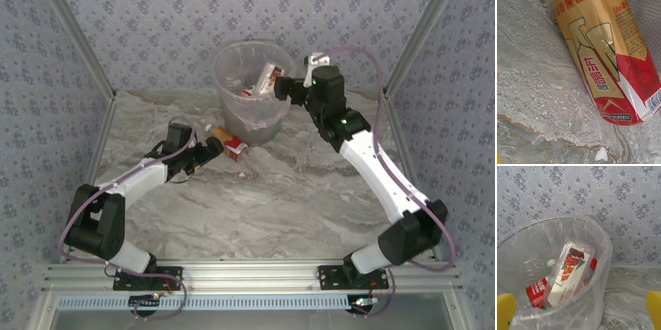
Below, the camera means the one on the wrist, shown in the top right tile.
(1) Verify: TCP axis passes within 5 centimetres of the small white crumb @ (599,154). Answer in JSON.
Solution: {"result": false}
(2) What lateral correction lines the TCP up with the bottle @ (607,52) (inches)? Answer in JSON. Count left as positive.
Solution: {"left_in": -0.6}
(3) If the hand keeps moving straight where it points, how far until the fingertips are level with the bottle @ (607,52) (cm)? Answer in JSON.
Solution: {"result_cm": 8.5}
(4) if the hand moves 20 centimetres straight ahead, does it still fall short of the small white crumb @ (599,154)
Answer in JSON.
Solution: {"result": false}
